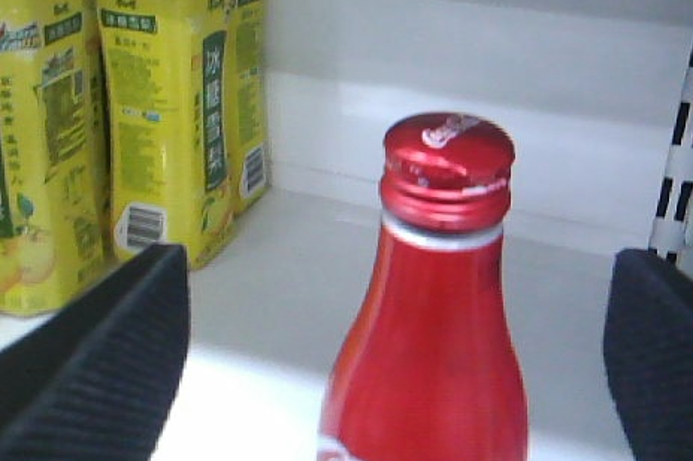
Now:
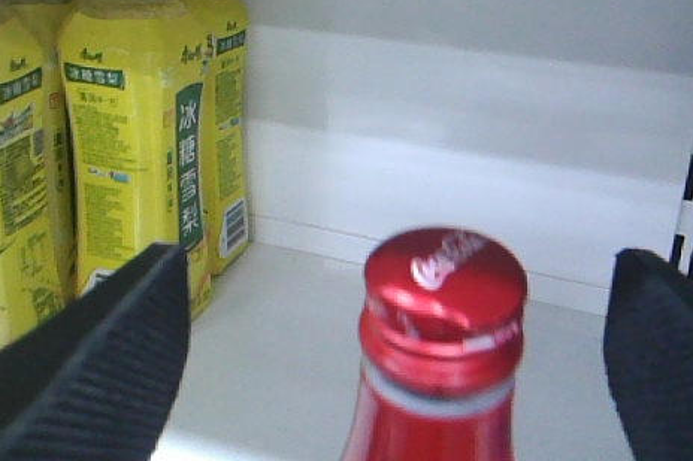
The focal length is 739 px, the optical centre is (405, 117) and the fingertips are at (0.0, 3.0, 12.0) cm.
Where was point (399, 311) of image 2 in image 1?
[412, 165]
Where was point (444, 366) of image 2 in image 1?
[447, 207]
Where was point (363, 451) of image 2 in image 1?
[383, 281]
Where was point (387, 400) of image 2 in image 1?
[402, 239]
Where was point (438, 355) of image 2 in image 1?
[442, 199]
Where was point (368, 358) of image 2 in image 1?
[386, 210]
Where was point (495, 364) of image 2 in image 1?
[487, 211]
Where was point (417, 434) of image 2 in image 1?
[426, 264]
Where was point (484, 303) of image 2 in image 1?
[479, 159]
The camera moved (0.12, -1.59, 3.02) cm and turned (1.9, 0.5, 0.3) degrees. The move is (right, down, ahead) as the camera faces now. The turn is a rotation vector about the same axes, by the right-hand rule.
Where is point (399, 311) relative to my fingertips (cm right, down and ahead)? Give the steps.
Match in image 1: (412, 165)
Lens distortion: small
Without the rotation = (412, 165) rotated by (-1.9, -0.5, -0.3) degrees = (406, 190)
Parallax in y = 190 - 311 = -121 px
Pixels from centre = 190 - 117 = 73 px
Depth = (focal length * move down - pixels from centre * move ahead) / parallax = (739 * (-1.59) - 73 * 3.02) / (-121) = (-1175.01 - 220.46) / (-121) = -1395.47 / (-121) = 11.5 cm
Right of the camera = (x - centre x) * depth / focal length = (399 - 405) * 11.5 / 739 = -0.1 cm
Down from the camera = (y - centre y) * depth / focal length = (311 - 117) * 11.5 / 739 = 3.0 cm
From the fingertips = (right, down, depth) - fingertips = (-0.1, 3.0, 11.5) - (0.0, 3.0, 12.0) = (-0.1, 0.0, -0.5) cm
Between the fingers? yes
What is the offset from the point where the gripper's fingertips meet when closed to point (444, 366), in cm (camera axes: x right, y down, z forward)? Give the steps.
Match in image 1: (447, 207)
Lens distortion: small
Without the rotation = (447, 207) rotated by (-1.9, -0.5, -0.3) degrees = (441, 232)
Parallax in y = 232 - 366 = -134 px
Pixels from centre = 232 - 117 = 115 px
Depth = (focal length * move down - pixels from centre * move ahead) / parallax = (739 * (-1.59) - 115 * 3.02) / (-134) = (-1175.01 - 347.3) / (-134) = -1522.31 / (-134) = 11.4 cm
Right of the camera = (x - centre x) * depth / focal length = (444 - 405) * 11.4 / 739 = 0.6 cm
Down from the camera = (y - centre y) * depth / focal length = (366 - 117) * 11.4 / 739 = 3.8 cm
From the fingertips = (right, down, depth) - fingertips = (0.6, 3.8, 11.4) - (0.0, 3.0, 12.0) = (0.6, 0.8, -0.6) cm
Between the fingers? yes
